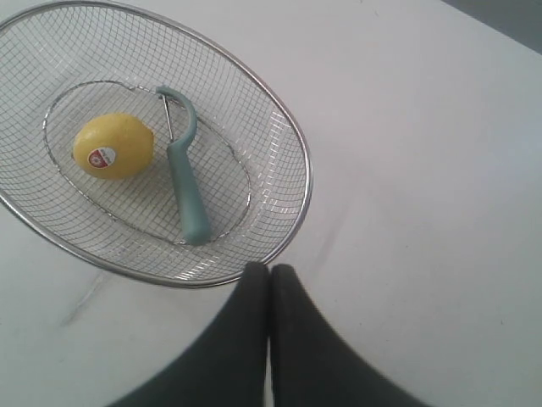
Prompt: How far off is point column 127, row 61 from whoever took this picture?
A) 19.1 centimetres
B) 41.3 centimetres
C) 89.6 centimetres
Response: B

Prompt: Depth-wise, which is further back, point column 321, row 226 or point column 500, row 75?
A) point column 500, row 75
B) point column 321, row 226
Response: A

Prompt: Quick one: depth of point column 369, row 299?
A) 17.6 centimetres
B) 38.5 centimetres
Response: B

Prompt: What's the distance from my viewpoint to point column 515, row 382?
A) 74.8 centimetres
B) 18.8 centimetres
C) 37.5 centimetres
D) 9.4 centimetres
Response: C

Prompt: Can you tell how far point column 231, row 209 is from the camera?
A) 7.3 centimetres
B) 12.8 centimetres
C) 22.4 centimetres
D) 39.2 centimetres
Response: D

